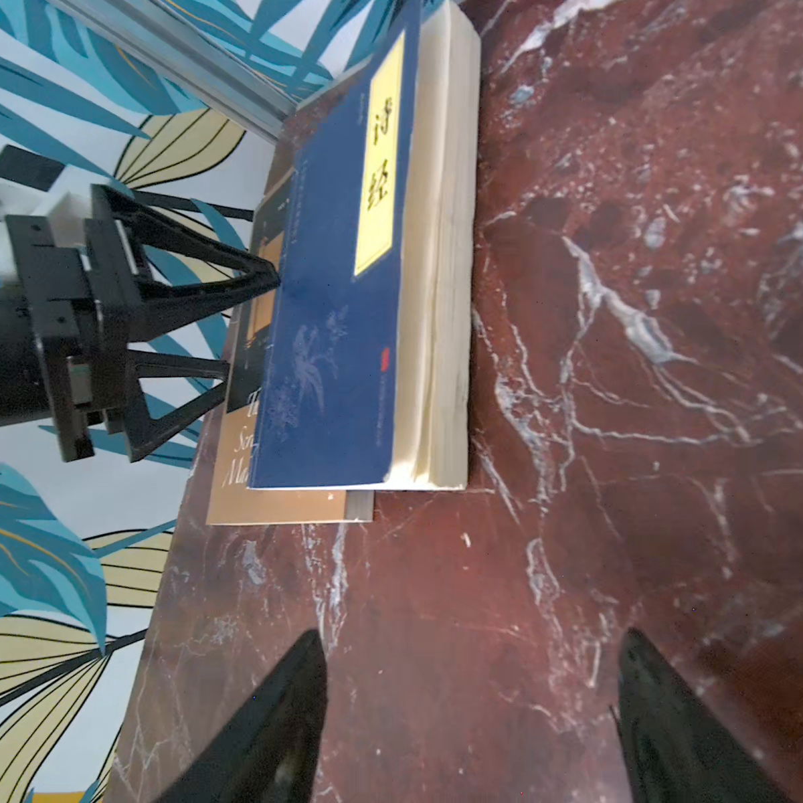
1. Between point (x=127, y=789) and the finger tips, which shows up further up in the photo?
The finger tips
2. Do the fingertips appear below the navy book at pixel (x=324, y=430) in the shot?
Yes
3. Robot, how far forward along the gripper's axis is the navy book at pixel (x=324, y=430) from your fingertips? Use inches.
3.6 inches
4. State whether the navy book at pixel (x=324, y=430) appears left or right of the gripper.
Left
